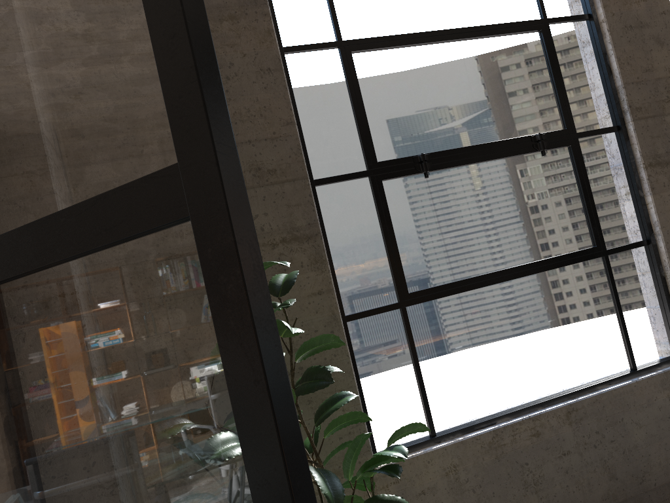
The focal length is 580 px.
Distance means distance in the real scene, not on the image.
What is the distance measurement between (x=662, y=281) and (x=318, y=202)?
188 centimetres

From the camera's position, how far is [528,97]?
117 inches

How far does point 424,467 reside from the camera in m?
2.53

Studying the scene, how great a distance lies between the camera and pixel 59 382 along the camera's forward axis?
636 mm

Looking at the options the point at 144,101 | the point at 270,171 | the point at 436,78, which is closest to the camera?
the point at 144,101

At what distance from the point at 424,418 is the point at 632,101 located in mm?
1982

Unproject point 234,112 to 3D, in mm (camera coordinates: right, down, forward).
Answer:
(-429, -592, 2481)

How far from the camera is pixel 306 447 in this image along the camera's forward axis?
6.46 ft

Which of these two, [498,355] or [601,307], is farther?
[601,307]

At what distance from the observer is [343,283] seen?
2.60 meters

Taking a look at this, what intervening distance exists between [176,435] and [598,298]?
2.82 meters

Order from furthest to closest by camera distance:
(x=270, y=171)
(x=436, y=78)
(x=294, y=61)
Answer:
(x=436, y=78) > (x=294, y=61) > (x=270, y=171)

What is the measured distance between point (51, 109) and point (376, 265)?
211cm

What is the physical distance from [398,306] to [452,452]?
0.68 metres

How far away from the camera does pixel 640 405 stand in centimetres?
286

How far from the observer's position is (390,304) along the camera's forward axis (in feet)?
8.66

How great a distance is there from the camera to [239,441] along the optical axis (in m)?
0.51

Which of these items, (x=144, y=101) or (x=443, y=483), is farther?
(x=443, y=483)

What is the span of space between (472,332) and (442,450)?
557 millimetres

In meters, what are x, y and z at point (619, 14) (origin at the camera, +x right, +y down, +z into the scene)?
(1.52, -1.27, 3.10)

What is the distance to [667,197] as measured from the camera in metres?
3.05

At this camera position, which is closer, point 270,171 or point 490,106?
point 270,171

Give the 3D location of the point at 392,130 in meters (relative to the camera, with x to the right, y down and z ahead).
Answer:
(0.27, -0.58, 2.75)
